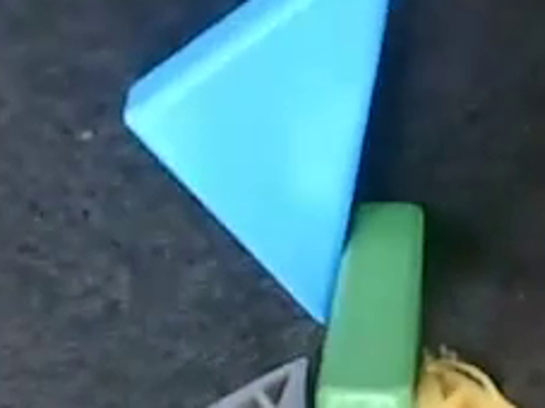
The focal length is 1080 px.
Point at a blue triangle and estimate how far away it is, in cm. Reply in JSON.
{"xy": [255, 114], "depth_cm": 12.2}
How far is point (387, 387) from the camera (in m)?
0.113
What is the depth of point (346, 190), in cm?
12.7
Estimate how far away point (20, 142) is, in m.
0.126
